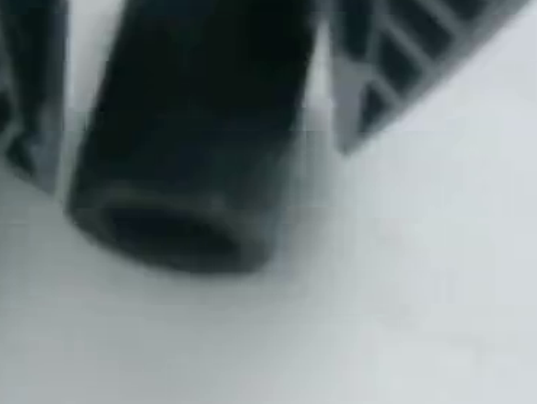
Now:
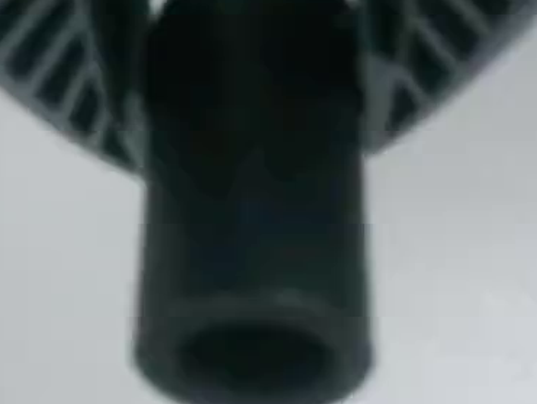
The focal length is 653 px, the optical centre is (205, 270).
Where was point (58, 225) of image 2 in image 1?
out of view
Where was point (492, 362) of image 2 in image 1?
out of view
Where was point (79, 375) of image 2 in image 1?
out of view
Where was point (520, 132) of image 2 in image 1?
out of view
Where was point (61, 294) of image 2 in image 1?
out of view
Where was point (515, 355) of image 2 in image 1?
out of view
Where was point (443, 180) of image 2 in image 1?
out of view
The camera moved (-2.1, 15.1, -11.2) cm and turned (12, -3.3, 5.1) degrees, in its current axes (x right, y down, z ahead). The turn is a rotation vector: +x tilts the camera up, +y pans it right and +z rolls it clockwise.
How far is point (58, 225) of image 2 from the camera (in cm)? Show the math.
In image 1: out of view, so can't triangulate
Estimated depth ≈ 25.2 cm
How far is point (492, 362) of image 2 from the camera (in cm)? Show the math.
In image 1: out of view, so can't triangulate
Estimated depth ≈ 24.9 cm
